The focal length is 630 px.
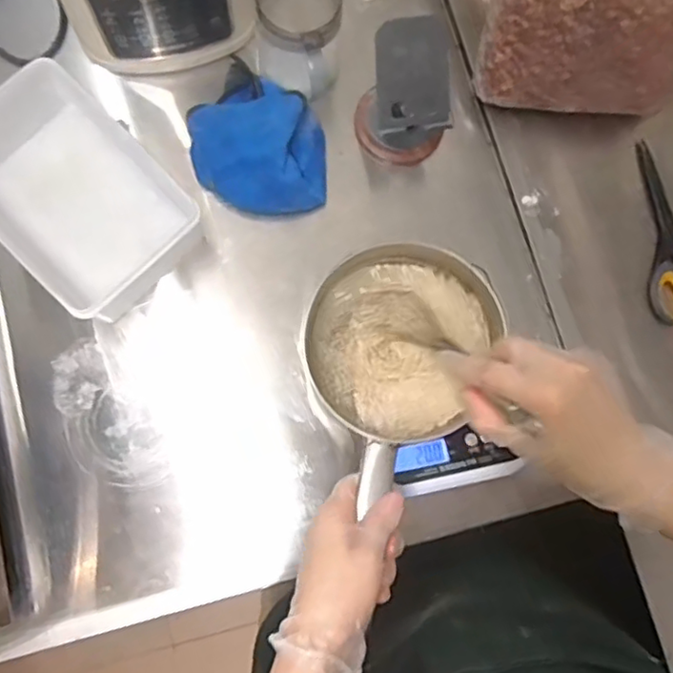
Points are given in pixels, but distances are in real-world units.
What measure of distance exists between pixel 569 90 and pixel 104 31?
1.462ft

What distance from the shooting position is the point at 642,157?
663mm

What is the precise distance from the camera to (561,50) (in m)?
0.580

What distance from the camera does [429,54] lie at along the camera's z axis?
1.876 ft

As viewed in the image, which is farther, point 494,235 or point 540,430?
point 494,235

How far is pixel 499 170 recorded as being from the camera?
2.149ft

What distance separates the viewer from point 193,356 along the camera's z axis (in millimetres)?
625

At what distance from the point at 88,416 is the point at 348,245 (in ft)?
1.004

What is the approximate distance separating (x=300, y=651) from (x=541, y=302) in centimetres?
40.6

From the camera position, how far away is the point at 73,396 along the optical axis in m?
0.591

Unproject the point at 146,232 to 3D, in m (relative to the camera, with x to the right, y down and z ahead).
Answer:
(-0.191, -0.105, 0.619)

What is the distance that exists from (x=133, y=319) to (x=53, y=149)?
199 millimetres

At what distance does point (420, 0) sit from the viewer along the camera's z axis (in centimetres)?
67.8

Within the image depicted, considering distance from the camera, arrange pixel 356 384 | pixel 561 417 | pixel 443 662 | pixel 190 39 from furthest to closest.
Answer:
pixel 190 39 > pixel 356 384 > pixel 443 662 > pixel 561 417

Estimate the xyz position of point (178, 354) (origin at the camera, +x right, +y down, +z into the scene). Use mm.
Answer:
(-158, 17, 621)

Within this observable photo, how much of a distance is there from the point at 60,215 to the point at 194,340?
183mm

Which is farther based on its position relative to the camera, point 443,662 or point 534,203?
point 534,203

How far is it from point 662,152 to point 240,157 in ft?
3.368

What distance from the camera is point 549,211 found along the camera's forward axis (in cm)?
66.1

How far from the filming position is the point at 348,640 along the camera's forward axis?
0.398 m

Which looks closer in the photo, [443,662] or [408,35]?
[443,662]

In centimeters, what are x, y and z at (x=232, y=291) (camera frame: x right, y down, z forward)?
(-10.8, -4.7, 64.0)

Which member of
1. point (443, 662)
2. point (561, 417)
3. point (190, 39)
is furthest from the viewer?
point (190, 39)
